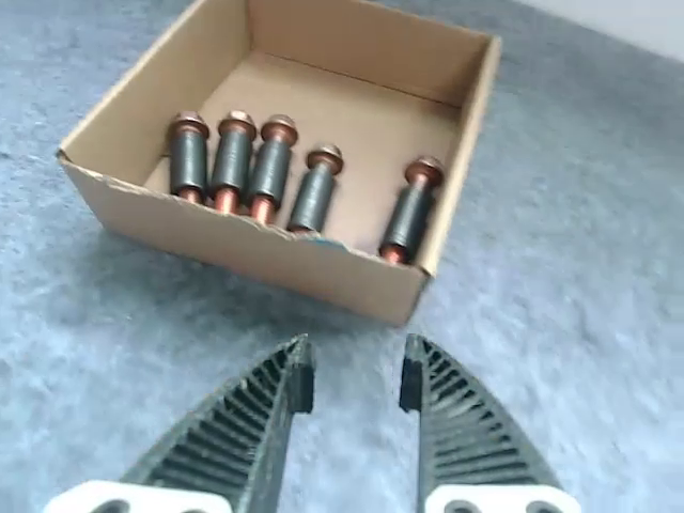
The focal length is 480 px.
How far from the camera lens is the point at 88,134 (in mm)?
194

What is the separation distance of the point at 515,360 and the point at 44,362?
7.72 inches

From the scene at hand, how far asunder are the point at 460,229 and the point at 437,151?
5.2 cm

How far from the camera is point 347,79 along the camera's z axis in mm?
292

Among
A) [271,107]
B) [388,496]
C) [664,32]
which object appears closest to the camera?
[388,496]

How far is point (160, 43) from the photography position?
0.23 metres

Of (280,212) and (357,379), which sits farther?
(280,212)

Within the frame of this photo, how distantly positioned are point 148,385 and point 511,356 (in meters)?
0.15

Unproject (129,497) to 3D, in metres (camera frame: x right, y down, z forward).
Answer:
(-0.032, 0.035, 0.070)

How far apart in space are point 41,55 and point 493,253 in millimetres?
288

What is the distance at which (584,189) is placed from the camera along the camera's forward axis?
266 millimetres

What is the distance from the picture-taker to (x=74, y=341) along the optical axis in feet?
0.66

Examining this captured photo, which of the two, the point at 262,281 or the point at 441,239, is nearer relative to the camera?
the point at 441,239

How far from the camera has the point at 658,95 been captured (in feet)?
1.03

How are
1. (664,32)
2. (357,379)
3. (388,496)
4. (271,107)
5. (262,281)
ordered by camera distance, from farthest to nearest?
(664,32) → (271,107) → (262,281) → (357,379) → (388,496)

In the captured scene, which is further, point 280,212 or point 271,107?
point 271,107

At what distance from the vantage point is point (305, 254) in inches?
7.34

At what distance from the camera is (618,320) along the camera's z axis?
225mm

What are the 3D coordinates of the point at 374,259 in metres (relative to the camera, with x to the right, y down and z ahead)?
(0.007, 0.001, 0.174)

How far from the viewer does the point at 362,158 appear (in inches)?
10.36

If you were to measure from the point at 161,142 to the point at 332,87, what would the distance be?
0.10m

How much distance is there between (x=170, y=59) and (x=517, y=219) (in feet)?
0.63

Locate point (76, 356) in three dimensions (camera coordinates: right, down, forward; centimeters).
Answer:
(-11.3, 4.1, 19.7)
